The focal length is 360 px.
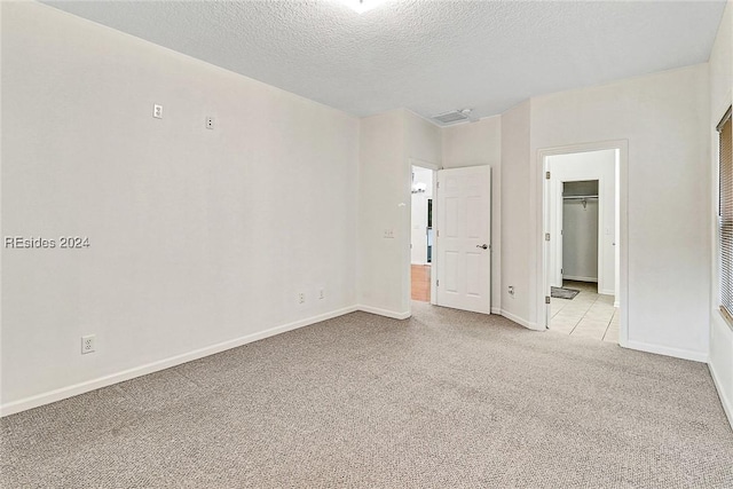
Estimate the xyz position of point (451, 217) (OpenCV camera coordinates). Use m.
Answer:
(1.21, -0.39, 5.10)

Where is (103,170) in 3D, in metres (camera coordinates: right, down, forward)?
(-1.92, -0.55, 2.64)

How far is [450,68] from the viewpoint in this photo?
129 inches

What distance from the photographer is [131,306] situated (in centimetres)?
280

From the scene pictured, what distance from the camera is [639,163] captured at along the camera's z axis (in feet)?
11.2

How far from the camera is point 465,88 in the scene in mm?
3783

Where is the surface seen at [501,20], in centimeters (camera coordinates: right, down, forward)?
(94, -156, 251)

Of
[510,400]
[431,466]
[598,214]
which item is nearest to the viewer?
[431,466]

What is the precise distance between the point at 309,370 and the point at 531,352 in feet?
6.80

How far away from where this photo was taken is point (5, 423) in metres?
2.17

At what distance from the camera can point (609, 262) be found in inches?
241

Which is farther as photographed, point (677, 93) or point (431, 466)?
point (677, 93)

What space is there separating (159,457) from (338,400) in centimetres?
106

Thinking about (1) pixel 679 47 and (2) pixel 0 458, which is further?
(1) pixel 679 47

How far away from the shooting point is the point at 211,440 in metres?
2.00

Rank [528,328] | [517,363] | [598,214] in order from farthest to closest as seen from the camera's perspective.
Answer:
1. [598,214]
2. [528,328]
3. [517,363]

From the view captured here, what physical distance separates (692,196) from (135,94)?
4738 mm

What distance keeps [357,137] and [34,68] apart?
3281mm

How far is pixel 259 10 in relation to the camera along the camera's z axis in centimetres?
244

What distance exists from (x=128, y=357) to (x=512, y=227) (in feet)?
13.7

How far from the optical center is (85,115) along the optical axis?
255 cm

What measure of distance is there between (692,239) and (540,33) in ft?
7.41

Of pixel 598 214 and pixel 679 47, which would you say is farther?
pixel 598 214
